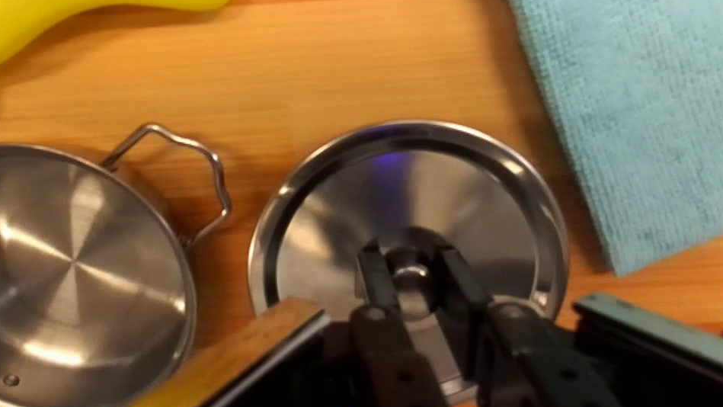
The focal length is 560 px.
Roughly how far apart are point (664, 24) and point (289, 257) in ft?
0.420

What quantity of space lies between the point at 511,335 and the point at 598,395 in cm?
2.5

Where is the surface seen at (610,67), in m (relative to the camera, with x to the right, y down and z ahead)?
(0.071, -0.039, 0.167)

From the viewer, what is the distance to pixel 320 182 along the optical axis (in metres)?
0.174

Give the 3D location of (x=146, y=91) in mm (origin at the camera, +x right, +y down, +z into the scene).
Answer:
(-70, -36, 178)

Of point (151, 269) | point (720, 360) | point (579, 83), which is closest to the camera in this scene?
point (720, 360)

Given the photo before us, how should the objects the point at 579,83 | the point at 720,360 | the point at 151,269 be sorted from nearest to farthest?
the point at 720,360
the point at 579,83
the point at 151,269

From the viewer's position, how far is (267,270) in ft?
0.583

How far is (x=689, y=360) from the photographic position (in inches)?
4.36

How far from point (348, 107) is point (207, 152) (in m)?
0.049

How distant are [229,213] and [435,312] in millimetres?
76

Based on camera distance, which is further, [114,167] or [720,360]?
[114,167]

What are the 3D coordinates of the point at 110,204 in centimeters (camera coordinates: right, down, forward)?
(-8.5, 0.0, 18.4)

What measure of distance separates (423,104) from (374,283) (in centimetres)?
6.7

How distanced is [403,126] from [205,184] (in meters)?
0.070

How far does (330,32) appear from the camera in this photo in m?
0.176

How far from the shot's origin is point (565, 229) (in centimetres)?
18.0

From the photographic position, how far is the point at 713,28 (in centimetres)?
16.5

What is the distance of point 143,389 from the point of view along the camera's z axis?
0.187 metres

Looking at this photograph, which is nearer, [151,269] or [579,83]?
[579,83]

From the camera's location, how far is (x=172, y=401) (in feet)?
0.309

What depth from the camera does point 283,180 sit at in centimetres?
17.2
